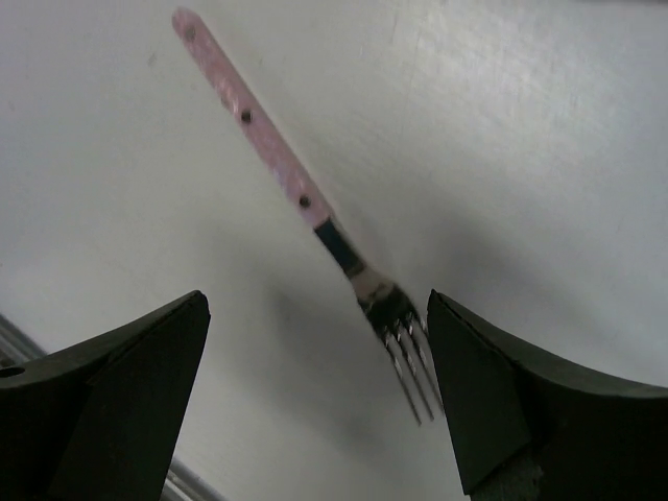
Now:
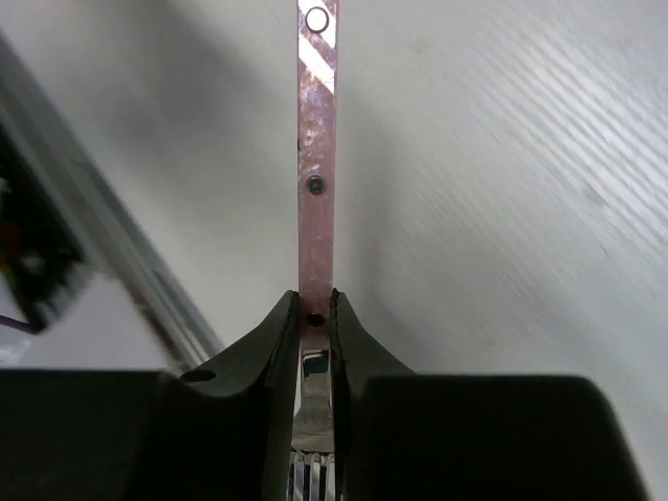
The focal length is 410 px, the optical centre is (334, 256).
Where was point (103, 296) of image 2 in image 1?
out of view
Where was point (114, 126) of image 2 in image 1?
out of view
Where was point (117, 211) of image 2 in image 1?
out of view
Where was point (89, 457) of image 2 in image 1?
on the gripper
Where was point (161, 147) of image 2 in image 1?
out of view
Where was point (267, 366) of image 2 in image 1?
on the gripper
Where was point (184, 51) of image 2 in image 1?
out of view
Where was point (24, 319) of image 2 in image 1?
out of view
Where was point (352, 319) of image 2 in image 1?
on the gripper
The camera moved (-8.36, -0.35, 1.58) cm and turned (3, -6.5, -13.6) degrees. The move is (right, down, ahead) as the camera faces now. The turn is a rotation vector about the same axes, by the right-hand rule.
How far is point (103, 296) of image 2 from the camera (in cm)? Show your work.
Match in image 1: out of view, so can't triangulate
Depth by eye ≈ 30.8 cm
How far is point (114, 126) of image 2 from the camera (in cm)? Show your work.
Match in image 1: out of view, so can't triangulate
Depth by eye ≈ 28.9 cm
